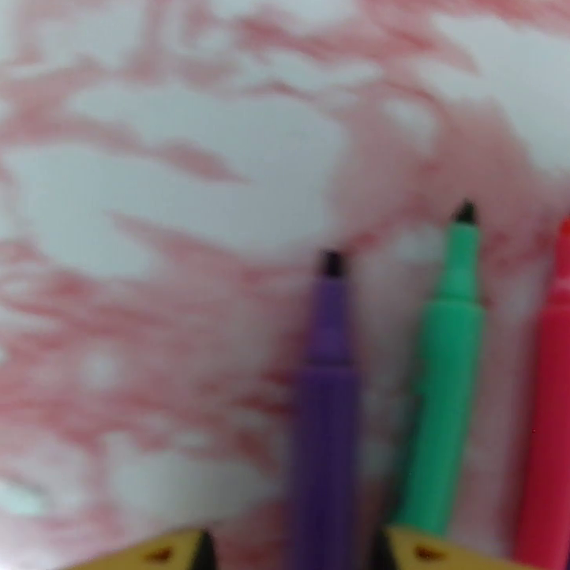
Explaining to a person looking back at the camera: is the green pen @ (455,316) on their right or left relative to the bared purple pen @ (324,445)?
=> Left
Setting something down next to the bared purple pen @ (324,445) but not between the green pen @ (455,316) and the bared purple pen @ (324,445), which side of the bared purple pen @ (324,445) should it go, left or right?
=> Left
